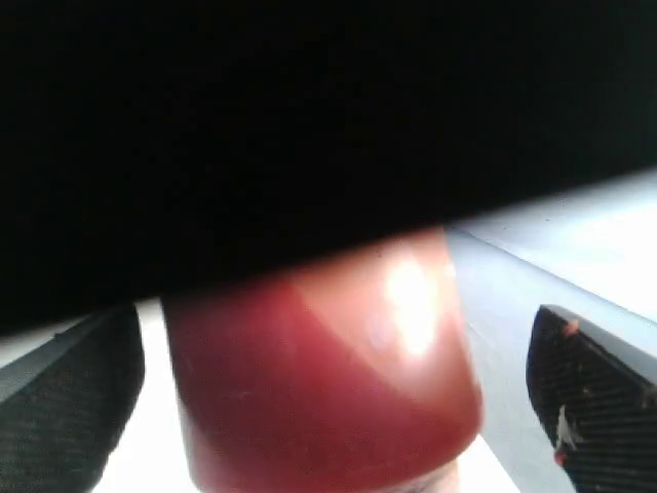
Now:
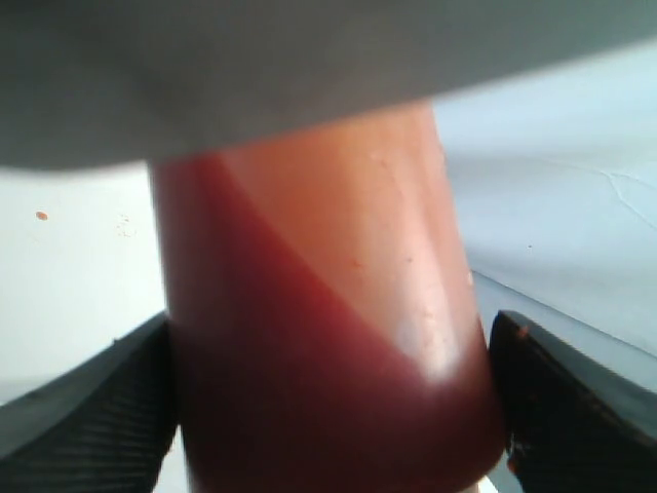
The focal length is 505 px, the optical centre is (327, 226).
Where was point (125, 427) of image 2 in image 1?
on the gripper
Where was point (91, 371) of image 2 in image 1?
on the gripper
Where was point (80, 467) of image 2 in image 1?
on the gripper
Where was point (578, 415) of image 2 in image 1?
on the gripper
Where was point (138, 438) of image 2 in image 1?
on the gripper
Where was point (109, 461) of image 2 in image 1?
on the gripper
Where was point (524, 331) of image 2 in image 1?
on the gripper
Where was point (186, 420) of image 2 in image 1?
on the gripper
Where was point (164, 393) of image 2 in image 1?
on the gripper
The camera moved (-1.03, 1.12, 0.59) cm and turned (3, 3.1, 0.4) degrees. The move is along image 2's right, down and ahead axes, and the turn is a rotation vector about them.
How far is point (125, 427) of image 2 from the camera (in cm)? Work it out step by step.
In image 1: it moves with the camera, so can't triangulate
Estimated depth ~ 8.6 cm
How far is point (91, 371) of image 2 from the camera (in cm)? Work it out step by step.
In image 1: it moves with the camera, so can't triangulate
Estimated depth ~ 8.5 cm
